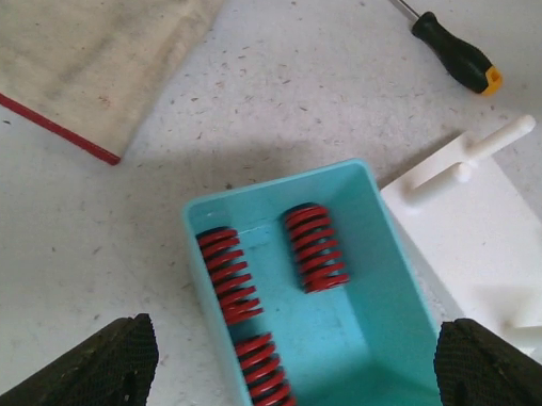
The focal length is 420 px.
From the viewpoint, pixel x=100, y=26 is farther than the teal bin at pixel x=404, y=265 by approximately 5.6 centimetres.
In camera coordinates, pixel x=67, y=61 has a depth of 27.2 centimetres.
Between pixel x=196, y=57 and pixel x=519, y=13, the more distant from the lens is pixel x=519, y=13.
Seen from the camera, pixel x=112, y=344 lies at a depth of 8.0 centimetres.
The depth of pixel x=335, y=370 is 26.3 centimetres.
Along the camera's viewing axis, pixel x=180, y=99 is 30.1 centimetres out.
